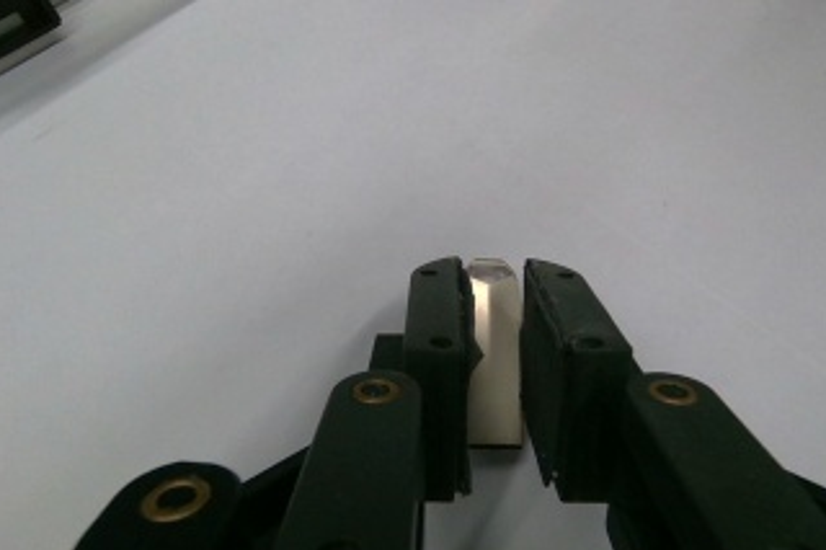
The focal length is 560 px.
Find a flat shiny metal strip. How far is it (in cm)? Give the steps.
Position in the image: (491, 355)
Edges: (493, 259), (496, 445)
Size in pixels = √((496 - 493)² + (445 - 259)²) = 186 px
Physical size ≈ 3.4 cm
Depth = focal length · physical size / size in pixels = 560 · 3.4 / 186 = 10.2 cm
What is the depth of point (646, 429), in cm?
6.5
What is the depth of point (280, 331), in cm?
11.0
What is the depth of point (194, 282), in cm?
11.3
